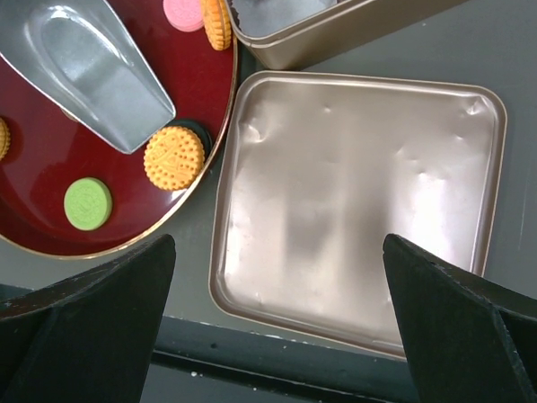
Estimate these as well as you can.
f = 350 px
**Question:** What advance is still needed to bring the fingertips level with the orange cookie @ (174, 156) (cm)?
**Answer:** 10.6

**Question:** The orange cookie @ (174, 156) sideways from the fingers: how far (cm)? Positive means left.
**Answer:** +7.8

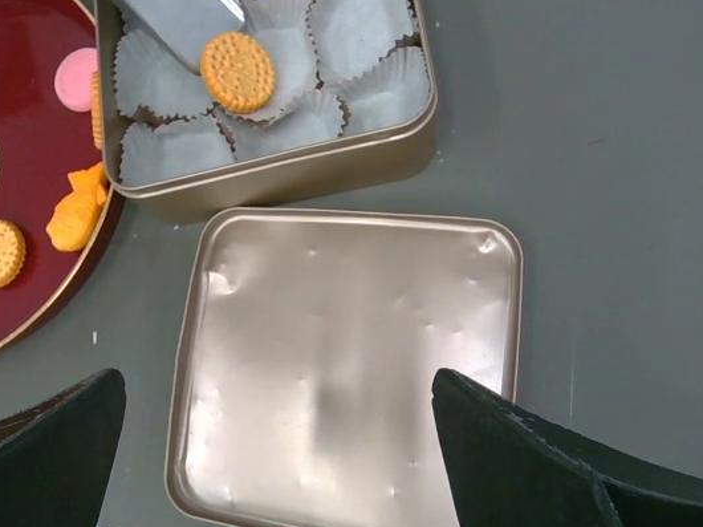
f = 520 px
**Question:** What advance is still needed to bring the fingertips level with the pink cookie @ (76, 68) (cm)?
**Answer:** 28.6

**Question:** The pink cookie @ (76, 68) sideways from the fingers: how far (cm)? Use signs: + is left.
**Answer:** +14.7

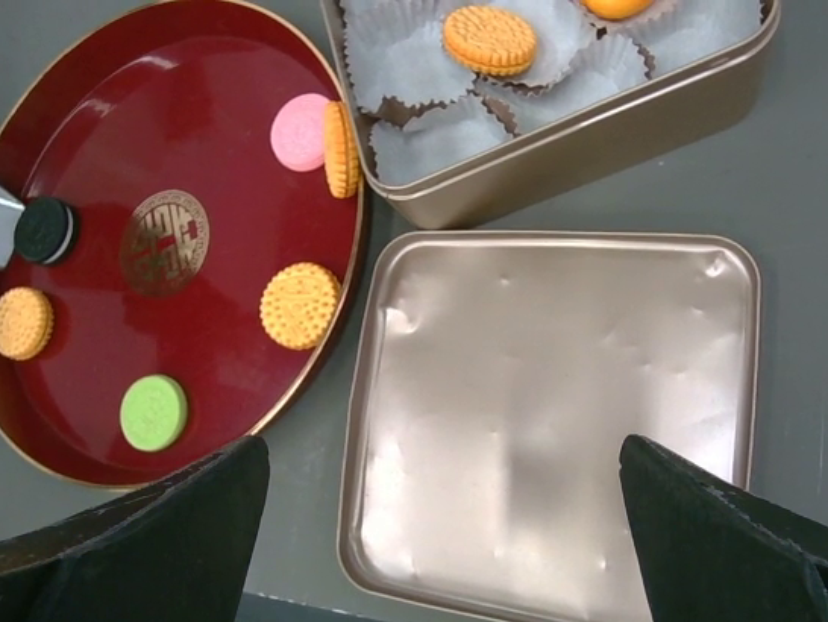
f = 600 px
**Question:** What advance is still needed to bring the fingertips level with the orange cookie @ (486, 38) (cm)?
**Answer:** 24.1

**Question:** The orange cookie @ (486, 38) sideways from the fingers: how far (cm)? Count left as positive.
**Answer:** -1.9

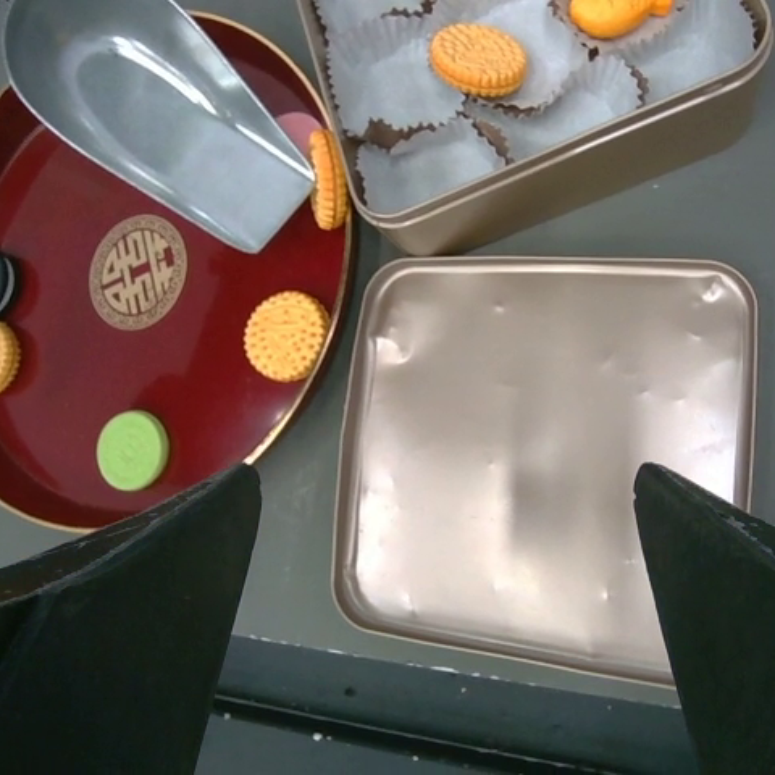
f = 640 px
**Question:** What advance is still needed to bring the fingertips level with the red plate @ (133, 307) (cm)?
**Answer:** 20.0

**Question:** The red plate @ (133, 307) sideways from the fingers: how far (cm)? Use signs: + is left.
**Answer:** +19.1

